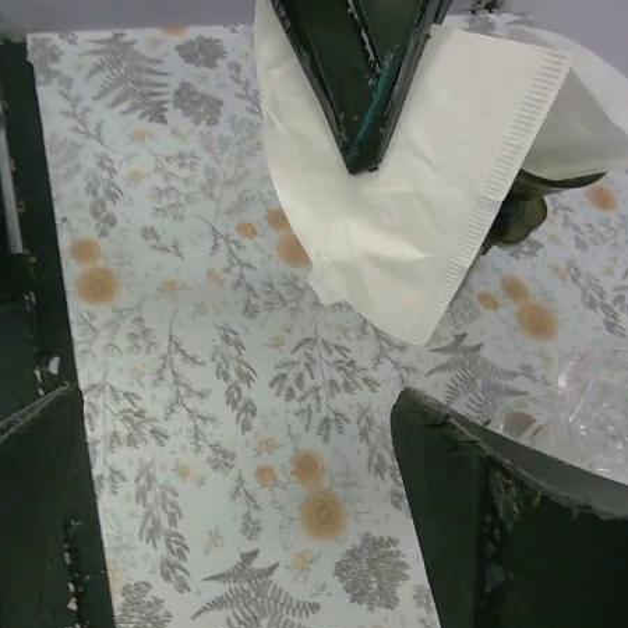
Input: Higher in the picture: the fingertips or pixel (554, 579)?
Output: The fingertips.
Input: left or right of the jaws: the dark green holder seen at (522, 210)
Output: Right.
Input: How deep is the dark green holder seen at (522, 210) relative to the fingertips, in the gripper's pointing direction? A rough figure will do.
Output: 26 cm.
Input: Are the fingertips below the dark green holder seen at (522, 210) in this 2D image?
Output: Yes.
